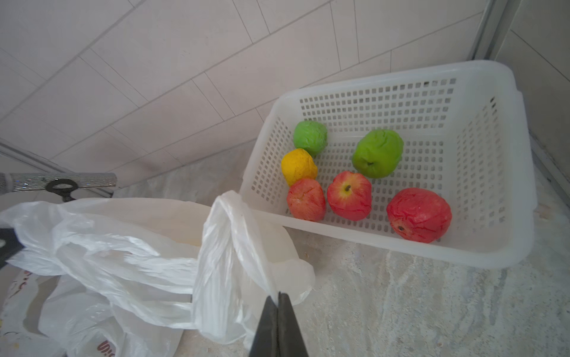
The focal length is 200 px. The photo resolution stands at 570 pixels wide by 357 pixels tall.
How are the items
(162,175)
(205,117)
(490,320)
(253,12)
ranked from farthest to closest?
1. (162,175)
2. (205,117)
3. (253,12)
4. (490,320)

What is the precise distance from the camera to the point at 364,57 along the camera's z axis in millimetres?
415

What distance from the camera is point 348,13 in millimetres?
357

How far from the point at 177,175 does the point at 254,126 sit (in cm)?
31.4

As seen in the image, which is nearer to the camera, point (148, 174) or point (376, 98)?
point (376, 98)

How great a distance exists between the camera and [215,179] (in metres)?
0.570

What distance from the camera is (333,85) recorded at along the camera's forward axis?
38.0cm

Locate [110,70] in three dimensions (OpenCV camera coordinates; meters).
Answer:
(-0.356, -0.225, 0.422)

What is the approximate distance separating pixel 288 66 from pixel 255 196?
27.2 cm

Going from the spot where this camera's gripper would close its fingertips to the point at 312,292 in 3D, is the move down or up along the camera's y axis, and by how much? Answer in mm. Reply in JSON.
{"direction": "down", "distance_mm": 119}

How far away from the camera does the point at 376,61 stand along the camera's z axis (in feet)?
1.380

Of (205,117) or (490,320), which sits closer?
(490,320)

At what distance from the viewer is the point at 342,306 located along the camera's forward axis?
30.9 cm

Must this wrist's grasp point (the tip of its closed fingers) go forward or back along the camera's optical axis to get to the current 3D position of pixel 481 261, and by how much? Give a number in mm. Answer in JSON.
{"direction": "forward", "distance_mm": 92}

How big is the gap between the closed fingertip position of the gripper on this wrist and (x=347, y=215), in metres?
0.242

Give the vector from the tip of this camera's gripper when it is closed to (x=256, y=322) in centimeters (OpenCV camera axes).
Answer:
(-1.5, 3.1, 3.1)

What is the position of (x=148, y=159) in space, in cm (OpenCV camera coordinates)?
(-42.6, -7.4, 65.3)

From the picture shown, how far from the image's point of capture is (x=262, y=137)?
15.57 inches

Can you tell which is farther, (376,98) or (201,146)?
(201,146)

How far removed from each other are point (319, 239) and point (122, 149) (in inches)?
25.19

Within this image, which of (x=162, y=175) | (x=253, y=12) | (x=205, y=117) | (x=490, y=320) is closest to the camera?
(x=490, y=320)

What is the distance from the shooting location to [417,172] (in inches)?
13.62

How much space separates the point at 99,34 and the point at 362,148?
516 millimetres

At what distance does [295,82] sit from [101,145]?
604 millimetres

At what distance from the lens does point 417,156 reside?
35.8 cm

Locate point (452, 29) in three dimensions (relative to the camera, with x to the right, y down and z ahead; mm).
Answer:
(322, -267, 370)

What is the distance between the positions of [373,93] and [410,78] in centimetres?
5.7
